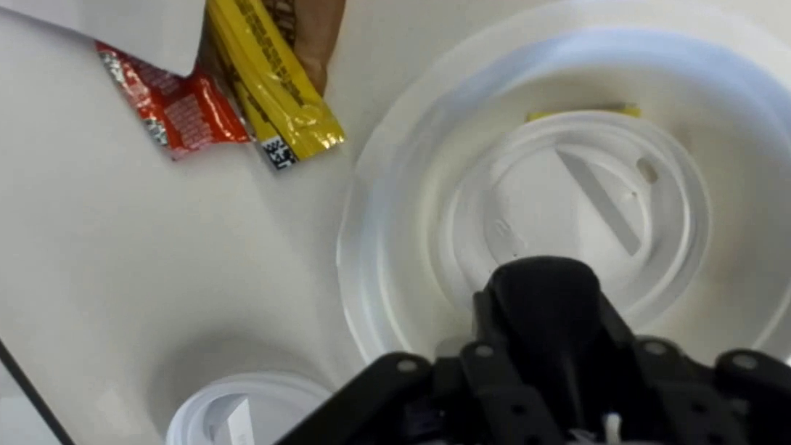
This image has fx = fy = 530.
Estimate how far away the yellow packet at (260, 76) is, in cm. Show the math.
True size ≈ 2.3 cm
Edges: (236, 91), (294, 56)
Size in the image = √((294 − 236)² + (91 − 56)²) = 68 px
Depth = focal length × true size ÷ size in the image = 530 × 2.3 ÷ 68 = 17.9 cm
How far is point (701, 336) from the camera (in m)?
0.192
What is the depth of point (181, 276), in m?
0.223
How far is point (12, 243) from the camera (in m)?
0.219
